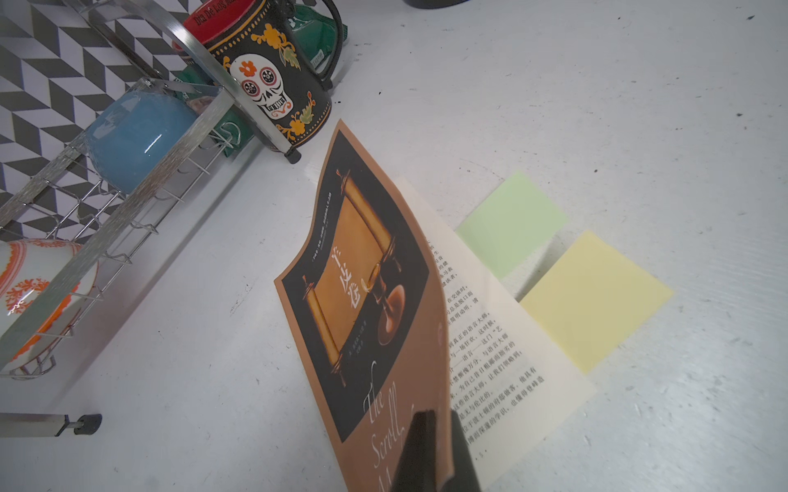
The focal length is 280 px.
Operator: Before the grasp: does the green note near (511, 224) fit within a 2 in grip aperture? Reply YES or NO.
Robot: NO
Operator: Who's closer to the camera, the green note near (511, 224) or the yellow note near (597, 298)?
Robot: the yellow note
Operator: I want to know how far the brown book near (362, 273) is from the camera. Roughly is fine.
Robot: roughly 8 in
